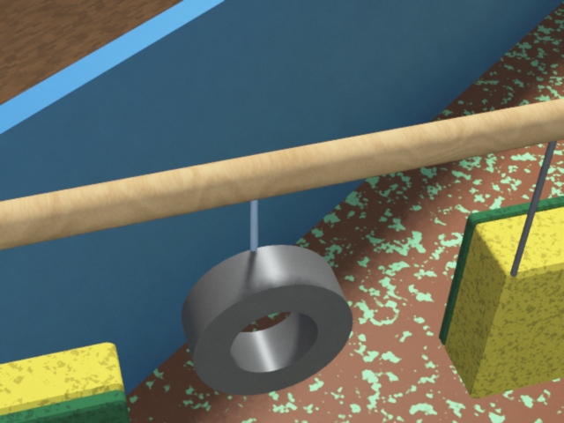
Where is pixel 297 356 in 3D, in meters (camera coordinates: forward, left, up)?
(0.324, -0.006, -0.053)

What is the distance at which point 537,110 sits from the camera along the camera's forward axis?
30.0 centimetres

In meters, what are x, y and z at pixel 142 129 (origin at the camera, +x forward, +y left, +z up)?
(0.572, 0.090, 0.052)

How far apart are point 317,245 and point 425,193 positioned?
0.439ft

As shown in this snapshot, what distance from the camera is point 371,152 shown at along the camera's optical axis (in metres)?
0.28

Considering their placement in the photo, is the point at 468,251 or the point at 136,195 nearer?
the point at 136,195

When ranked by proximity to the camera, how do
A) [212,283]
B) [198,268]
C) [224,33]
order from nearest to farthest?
[212,283], [224,33], [198,268]

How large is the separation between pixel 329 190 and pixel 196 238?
0.20 metres

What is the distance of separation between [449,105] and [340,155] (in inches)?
29.50

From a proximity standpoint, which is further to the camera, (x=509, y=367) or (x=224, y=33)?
(x=224, y=33)

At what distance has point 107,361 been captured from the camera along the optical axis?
0.31 meters

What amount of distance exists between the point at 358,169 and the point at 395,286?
0.53m

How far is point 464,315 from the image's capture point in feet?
1.34

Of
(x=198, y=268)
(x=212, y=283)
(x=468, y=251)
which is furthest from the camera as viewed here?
(x=198, y=268)

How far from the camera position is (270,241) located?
0.80 m

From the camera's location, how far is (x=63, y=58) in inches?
106.74

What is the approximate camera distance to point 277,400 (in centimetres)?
71.1

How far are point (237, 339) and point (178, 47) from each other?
0.932ft

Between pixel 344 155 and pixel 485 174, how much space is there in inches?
26.19

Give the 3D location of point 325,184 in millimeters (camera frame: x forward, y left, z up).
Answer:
(285, -14, 9)

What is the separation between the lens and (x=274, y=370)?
0.32 m

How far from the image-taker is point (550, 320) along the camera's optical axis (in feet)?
1.28

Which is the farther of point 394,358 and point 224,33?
point 394,358
